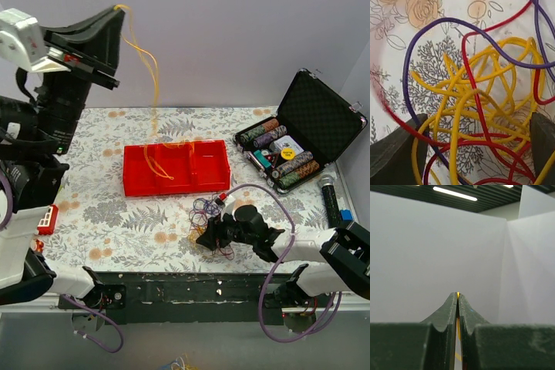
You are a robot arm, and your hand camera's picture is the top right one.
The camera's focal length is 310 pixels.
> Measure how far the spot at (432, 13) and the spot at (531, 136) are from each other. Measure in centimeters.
10 cm.
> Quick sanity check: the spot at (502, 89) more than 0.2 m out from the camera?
No.
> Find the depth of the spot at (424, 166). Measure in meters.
0.13 m.
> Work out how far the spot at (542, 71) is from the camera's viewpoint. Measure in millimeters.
156 mm.
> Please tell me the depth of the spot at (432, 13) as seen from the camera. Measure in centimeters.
20 cm.
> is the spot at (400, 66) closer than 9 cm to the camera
No.
